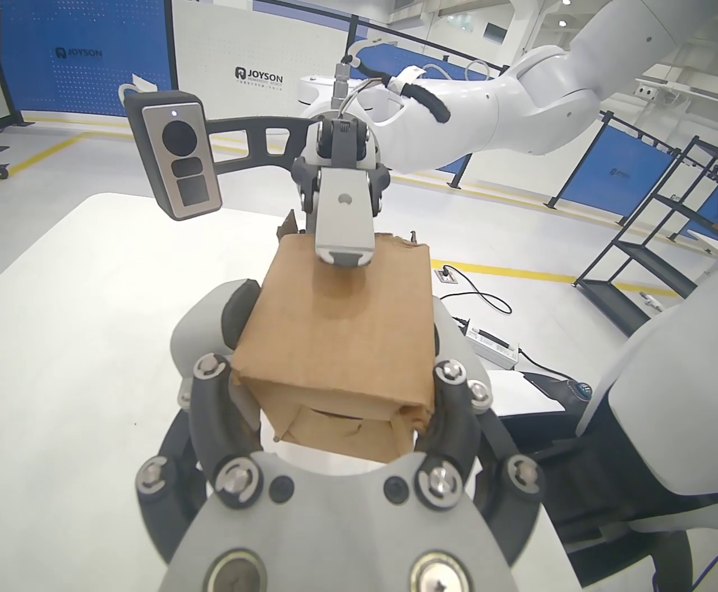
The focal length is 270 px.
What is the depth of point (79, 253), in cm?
34.4
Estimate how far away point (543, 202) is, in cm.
330.9
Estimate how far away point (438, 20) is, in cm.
347.9
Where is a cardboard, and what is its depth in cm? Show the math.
Location: (335, 350)
Endpoints: (237, 345), (434, 349)
Span in pixels = sqrt((434 - 237)**2 + (349 - 345)**2) = 197 px
Physical span ~ 6.8 cm
Depth = focal length * physical span / span in pixels = 270 * 6.8 / 197 = 9.3 cm
